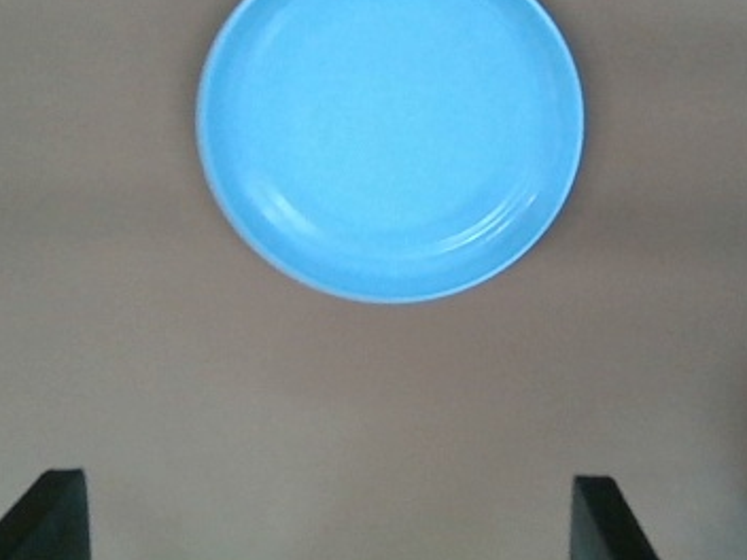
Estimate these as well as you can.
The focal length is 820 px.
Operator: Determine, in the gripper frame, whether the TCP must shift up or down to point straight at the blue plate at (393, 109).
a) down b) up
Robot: b
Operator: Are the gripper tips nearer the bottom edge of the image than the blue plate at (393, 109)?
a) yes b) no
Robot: a
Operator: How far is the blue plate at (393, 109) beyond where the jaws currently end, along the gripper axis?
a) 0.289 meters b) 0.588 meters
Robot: a
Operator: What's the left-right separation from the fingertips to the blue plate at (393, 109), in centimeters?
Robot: right 1.5 centimeters
